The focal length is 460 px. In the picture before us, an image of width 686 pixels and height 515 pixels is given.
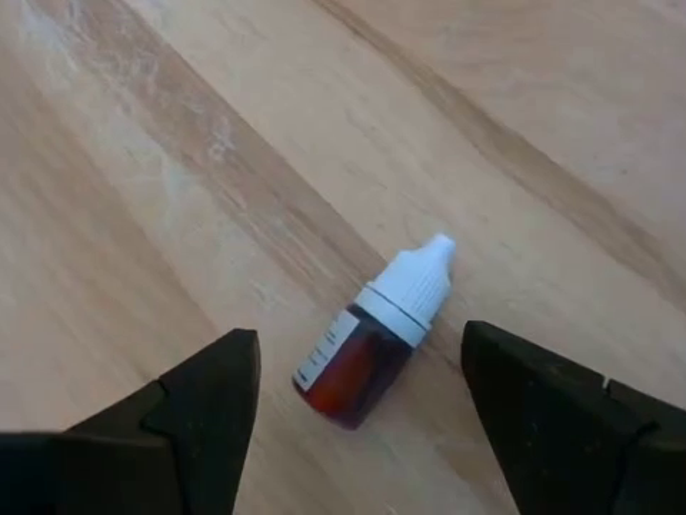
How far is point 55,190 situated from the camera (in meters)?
0.140

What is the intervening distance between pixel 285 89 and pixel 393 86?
31mm

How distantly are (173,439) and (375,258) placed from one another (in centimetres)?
6.9

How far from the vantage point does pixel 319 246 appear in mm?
119

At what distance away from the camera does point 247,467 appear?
11.0 cm

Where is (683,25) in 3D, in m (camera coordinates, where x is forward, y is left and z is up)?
(0.112, -0.080, 0.055)

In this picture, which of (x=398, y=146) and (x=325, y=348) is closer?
(x=325, y=348)

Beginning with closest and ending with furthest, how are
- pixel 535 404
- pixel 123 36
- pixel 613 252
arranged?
pixel 535 404 → pixel 613 252 → pixel 123 36

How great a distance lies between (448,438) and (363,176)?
66 mm

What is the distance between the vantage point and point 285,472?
0.108 metres

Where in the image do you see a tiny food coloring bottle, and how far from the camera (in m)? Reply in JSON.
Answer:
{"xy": [370, 344], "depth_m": 0.094}

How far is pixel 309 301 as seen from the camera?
0.116 metres

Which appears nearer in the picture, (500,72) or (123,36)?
(500,72)

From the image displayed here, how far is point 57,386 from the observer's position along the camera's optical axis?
0.125 metres

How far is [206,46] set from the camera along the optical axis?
0.460 feet

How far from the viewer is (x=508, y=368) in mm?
88

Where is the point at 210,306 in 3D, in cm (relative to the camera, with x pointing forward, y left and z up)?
(12.1, 3.5, -1.3)

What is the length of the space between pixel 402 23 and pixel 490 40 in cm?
2.4
